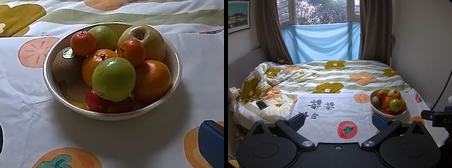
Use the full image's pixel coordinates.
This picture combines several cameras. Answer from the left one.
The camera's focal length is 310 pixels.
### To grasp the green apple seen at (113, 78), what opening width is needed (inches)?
Something like 2.1 inches.

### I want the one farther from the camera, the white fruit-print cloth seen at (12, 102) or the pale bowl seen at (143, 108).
The white fruit-print cloth is further.

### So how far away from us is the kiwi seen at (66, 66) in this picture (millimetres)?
432 millimetres.

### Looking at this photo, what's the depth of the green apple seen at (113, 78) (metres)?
Its depth is about 0.365 metres.

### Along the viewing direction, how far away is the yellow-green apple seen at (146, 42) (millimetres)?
The camera is 429 millimetres from the yellow-green apple seen at (146, 42).

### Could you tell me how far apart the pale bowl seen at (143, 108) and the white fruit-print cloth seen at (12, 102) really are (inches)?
Roughly 7.6 inches in a straight line.

